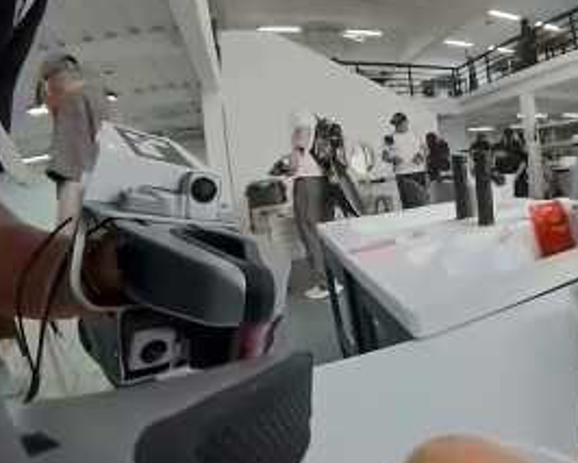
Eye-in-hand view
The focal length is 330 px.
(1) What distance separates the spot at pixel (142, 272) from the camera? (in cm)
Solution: 15.9cm
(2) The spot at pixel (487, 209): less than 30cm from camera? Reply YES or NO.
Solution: NO
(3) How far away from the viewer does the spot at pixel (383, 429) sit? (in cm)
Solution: 22.2cm
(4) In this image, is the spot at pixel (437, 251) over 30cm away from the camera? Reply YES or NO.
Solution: YES
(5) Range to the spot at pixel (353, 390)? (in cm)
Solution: 27.7cm
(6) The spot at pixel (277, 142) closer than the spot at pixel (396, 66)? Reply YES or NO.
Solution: YES
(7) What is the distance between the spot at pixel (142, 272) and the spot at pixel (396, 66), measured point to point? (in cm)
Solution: 777.6cm
